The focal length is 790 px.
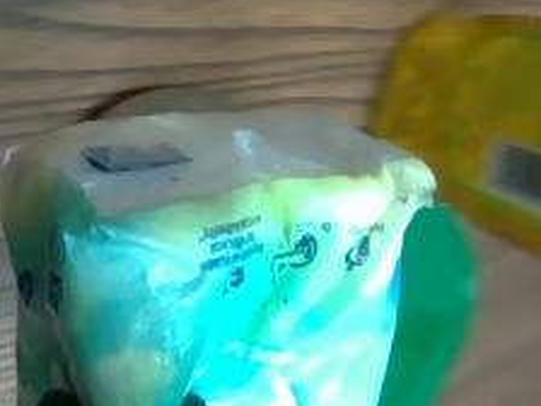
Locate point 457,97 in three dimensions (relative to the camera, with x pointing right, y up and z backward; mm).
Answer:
(54, 31, -245)

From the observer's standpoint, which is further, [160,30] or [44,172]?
[160,30]

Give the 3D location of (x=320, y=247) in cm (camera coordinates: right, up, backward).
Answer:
(0.5, -0.5, -9.3)

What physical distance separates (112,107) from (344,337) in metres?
0.121

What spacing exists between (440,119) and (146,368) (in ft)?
0.611

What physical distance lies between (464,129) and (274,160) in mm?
160

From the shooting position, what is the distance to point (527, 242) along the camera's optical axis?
0.790 ft

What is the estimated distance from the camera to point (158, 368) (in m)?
0.079

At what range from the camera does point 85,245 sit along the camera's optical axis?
74 mm

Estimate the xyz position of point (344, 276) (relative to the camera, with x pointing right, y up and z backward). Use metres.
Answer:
(0.008, -0.009, -0.097)

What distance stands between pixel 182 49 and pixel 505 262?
19.4 centimetres

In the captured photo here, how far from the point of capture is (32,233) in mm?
84

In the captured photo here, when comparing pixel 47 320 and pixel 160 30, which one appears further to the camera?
pixel 160 30

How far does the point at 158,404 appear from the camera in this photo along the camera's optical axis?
7.9cm

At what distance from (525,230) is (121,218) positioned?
0.180m

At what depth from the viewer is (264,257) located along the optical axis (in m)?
0.088

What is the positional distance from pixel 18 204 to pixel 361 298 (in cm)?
4.3

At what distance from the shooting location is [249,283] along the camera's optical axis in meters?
0.088

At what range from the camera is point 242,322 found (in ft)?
0.295

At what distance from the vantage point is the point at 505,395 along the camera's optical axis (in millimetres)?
391
